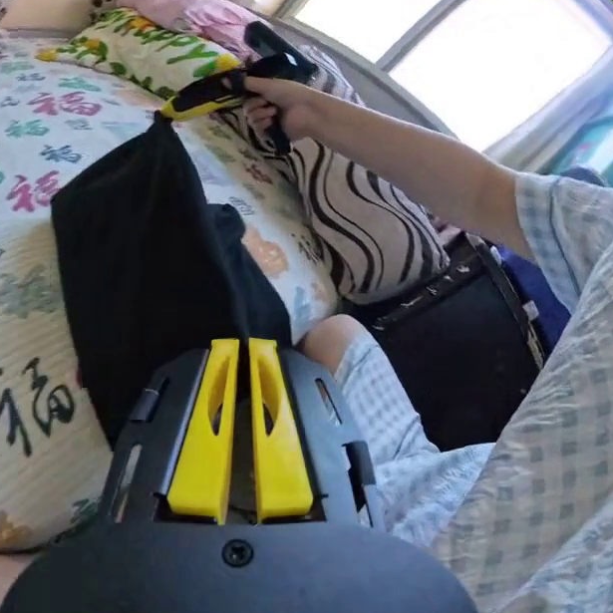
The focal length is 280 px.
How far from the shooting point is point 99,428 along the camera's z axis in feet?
0.787

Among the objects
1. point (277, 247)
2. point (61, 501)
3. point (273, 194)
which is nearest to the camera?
point (61, 501)

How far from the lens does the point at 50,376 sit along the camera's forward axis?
0.223 m

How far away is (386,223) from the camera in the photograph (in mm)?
759

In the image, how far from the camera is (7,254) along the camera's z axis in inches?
9.41

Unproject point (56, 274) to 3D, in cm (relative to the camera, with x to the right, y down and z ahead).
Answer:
(-34.7, -5.5, 28.7)

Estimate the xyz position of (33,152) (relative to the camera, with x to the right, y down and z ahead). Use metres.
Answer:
(-0.534, -0.349, 0.339)

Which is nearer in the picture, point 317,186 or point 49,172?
point 49,172

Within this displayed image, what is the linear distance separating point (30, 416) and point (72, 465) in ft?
0.244

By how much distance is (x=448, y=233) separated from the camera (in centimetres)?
91.9

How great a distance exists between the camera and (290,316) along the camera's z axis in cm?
58.8

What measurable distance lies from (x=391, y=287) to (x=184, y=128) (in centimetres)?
85.1

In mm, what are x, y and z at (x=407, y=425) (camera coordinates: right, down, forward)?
(172, 188, 424)

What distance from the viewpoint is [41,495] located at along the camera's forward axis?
0.151 metres

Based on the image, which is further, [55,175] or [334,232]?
[334,232]

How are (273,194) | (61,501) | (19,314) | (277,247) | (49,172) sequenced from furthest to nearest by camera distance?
(273,194), (277,247), (49,172), (19,314), (61,501)

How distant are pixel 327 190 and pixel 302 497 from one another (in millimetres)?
806

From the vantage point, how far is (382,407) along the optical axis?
43.4cm

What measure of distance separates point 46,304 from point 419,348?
0.757m

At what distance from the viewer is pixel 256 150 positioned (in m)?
1.075

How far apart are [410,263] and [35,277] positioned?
2.687 feet

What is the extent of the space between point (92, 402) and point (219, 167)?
0.755 meters

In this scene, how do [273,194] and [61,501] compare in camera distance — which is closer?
[61,501]
